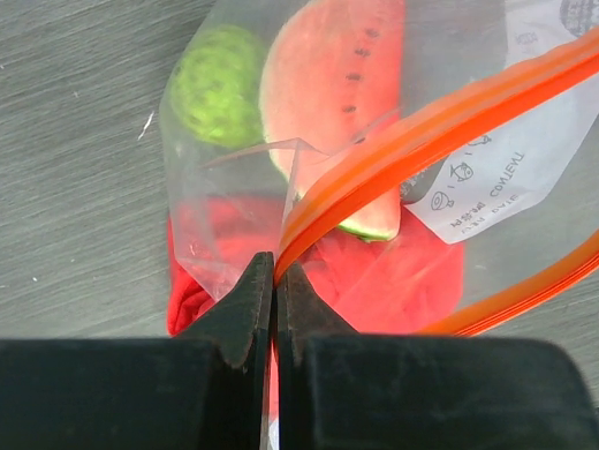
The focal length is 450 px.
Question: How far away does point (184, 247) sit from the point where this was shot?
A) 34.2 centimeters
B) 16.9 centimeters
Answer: A

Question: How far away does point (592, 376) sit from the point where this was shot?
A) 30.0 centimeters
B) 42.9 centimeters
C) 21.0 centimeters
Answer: B

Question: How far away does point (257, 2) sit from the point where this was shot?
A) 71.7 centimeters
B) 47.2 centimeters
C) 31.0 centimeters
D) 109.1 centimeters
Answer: C

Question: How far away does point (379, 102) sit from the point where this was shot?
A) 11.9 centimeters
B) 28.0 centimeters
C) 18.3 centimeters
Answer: B

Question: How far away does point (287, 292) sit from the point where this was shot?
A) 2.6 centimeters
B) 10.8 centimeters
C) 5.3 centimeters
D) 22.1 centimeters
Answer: B

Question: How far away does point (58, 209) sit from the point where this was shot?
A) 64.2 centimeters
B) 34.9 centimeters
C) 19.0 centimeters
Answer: B

